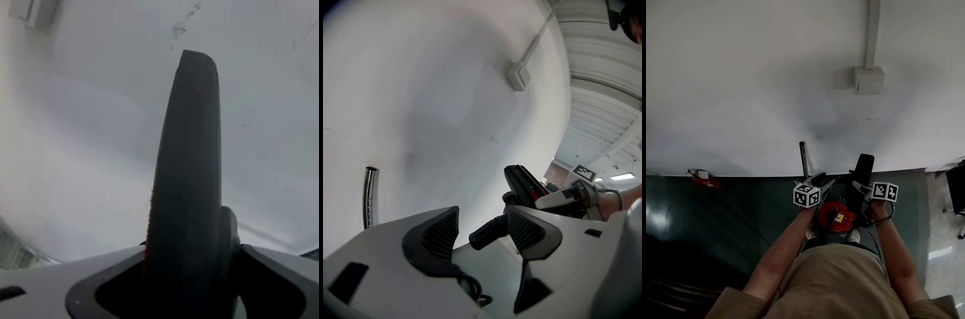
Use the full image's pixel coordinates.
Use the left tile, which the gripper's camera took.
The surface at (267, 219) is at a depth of 43.4 centimetres.
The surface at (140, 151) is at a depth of 38.6 centimetres.
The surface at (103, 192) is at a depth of 54.2 centimetres.
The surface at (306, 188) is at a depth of 31.7 centimetres.
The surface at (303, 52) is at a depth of 16.5 centimetres.
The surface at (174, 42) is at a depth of 22.6 centimetres.
